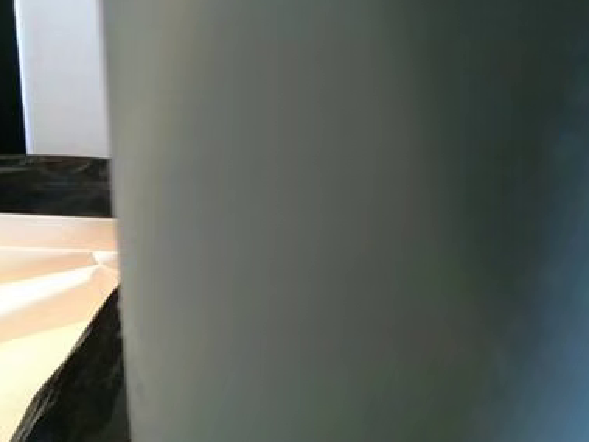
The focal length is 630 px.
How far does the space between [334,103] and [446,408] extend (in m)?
0.028

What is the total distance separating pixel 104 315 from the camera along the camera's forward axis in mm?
78

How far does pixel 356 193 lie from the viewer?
5.1 centimetres

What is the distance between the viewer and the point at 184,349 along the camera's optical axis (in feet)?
0.199

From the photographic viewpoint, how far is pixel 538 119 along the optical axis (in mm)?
47

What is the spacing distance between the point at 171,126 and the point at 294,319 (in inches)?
0.77

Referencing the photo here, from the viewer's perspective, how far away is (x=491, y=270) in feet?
0.167

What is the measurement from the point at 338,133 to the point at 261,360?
0.86 inches

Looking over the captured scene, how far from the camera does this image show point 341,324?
5.4cm

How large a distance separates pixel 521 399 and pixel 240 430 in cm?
2.5

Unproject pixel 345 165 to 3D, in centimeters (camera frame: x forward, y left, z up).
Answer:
(5.0, -0.4, 0.4)

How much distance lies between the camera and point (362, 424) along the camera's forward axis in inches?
2.22

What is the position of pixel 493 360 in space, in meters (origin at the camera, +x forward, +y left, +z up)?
(0.053, -0.017, -0.012)

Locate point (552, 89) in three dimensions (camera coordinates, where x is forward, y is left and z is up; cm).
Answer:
(4.6, -1.9, 1.0)

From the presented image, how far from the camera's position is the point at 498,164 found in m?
0.048

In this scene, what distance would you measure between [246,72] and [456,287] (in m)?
0.024

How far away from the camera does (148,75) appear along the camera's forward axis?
52mm
